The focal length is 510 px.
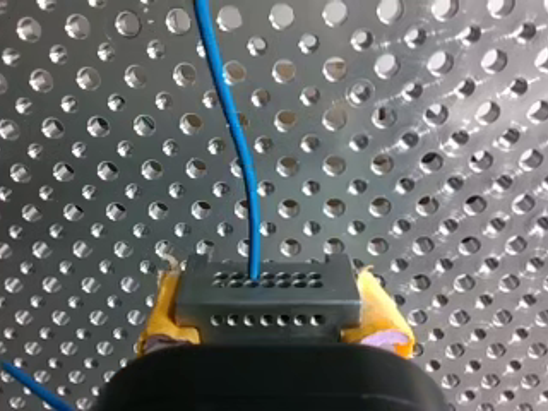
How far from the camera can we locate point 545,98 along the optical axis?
20.8 cm

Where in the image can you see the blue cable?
[232,129]

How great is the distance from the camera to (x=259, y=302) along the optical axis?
4.43 inches

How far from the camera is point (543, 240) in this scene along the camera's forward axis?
0.235 meters

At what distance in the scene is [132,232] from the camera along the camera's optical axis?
242 mm

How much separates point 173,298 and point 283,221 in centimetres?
12.0

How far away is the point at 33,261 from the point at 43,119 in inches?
2.92

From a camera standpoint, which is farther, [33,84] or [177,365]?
[33,84]

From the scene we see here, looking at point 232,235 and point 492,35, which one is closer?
point 492,35

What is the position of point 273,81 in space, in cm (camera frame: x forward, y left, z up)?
(20.9, 0.0, 5.0)

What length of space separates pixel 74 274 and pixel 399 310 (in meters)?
0.162

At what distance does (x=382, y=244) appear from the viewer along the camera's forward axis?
24.1 cm

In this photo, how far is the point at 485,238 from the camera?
9.27 inches

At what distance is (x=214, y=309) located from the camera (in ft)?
0.370

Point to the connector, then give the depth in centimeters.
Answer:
(268, 297), 11.4 centimeters

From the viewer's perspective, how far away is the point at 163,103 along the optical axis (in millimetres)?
216

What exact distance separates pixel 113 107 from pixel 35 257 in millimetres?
89

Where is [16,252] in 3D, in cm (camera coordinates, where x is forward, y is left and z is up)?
(24.9, 12.6, -2.3)
